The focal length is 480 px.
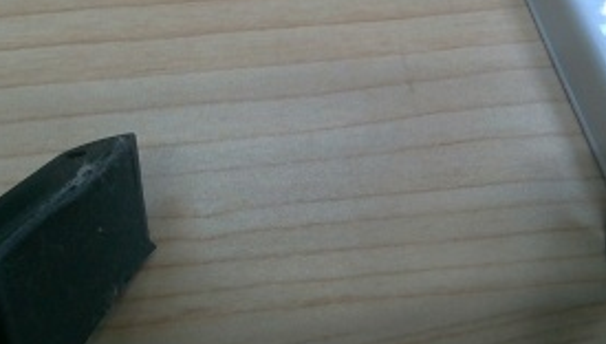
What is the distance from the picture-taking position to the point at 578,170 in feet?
0.337

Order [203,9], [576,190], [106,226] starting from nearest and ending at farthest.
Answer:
[106,226], [576,190], [203,9]

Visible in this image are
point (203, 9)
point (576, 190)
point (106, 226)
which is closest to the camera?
point (106, 226)

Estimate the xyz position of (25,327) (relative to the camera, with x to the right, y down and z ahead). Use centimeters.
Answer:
(-3.4, 1.9, 6.2)

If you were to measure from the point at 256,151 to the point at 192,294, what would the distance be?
0.033 m

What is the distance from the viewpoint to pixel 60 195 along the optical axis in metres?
0.068

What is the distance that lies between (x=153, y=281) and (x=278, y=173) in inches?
1.32

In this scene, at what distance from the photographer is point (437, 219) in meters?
0.101

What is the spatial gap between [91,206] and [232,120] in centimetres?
4.5

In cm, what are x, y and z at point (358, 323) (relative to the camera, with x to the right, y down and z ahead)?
(1.1, 2.9, 9.4)

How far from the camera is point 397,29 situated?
11.8 centimetres

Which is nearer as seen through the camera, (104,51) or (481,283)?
(481,283)

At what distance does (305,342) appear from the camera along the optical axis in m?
0.094

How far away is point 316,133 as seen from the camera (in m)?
0.109

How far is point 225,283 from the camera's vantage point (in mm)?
99

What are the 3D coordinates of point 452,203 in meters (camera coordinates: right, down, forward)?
(0.032, 0.007, 0.102)

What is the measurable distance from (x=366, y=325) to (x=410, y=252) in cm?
1.7

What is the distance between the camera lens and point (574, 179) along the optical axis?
10.2 cm

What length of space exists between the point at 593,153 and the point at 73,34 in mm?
129

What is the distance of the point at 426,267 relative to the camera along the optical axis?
0.097 m

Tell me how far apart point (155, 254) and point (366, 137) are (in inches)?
2.02

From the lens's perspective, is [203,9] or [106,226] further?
[203,9]
